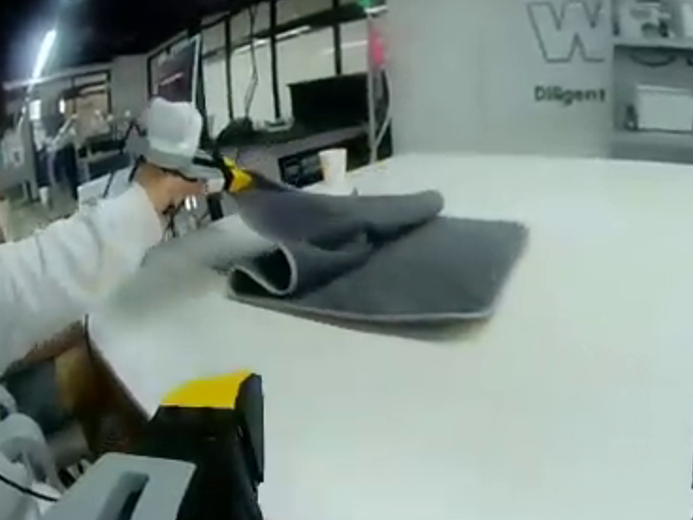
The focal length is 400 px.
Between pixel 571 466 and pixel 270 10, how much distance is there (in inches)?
192.11

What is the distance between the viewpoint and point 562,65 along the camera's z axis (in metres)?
2.194

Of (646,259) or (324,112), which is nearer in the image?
(646,259)

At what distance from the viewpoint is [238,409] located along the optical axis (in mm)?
99

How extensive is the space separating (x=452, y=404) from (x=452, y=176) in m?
0.782

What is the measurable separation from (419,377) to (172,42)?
6.337 m

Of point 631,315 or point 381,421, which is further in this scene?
point 631,315

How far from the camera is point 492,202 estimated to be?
0.728 meters

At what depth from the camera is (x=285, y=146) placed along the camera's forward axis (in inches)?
94.41

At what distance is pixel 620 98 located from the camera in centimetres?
201.9

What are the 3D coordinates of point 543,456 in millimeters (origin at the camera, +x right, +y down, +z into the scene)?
(116, 135, 216)

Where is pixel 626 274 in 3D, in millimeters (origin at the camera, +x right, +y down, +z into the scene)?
(328, 27, 392)

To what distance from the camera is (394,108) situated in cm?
289.1

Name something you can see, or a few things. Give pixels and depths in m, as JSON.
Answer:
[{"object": "white table", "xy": [635, 355], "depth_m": 0.269}, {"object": "towel", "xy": [371, 251], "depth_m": 0.558}]

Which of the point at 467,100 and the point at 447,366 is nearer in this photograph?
the point at 447,366

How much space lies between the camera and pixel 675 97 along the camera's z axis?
5.094 feet

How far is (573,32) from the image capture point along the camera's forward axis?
205.2 cm

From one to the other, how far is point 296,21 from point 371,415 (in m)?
4.408
